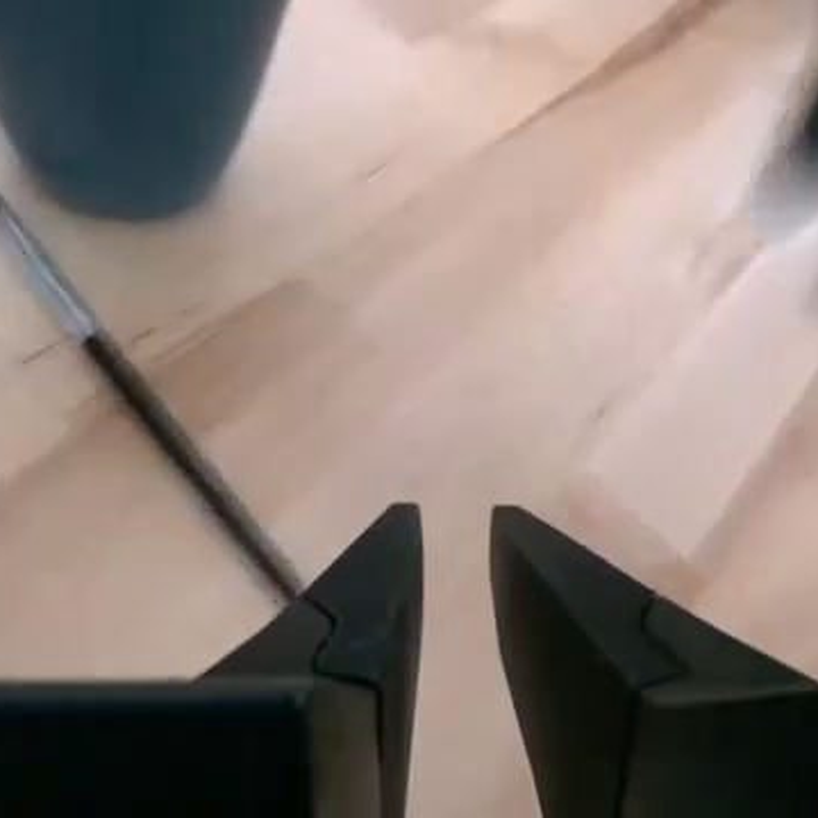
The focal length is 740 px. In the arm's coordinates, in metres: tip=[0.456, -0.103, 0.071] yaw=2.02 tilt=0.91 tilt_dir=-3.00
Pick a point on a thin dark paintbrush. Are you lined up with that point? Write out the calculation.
Thin dark paintbrush: pixel (126, 387)
Spot straight below the gripper: (320, 641)
Gap right in the picture ≈ -0.053 m
Gap up in the picture ≈ 0.056 m
Picture right, in the arm's axes = (cos(yaw), sin(yaw)) = (cos(2.02), sin(2.02)) = (-0.434, 0.901)
Picture up, in the arm's axes = (-sin(yaw), cos(yaw)) = (-0.901, -0.434)
Move = gap right * picture right + gap up * picture up = -0.053 * (-0.434, 0.901) + 0.056 * (-0.901, -0.434) = (-0.027, -0.072) m
Target = tip + move = (0.456, -0.103) + (-0.027, -0.072) = (0.429, -0.175) m
Distance to move = sqrt((-0.027)^2 + (-0.072)^2) = 0.077 m
Lined up (within 0.02 m)? 0.077 >= 0.02, so no
